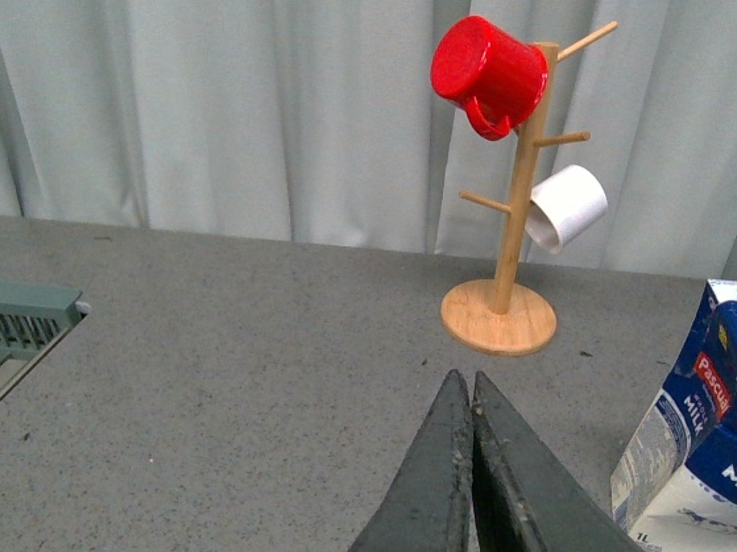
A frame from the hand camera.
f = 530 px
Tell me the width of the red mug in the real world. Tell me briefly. The red mug measures 9.3 centimetres across.
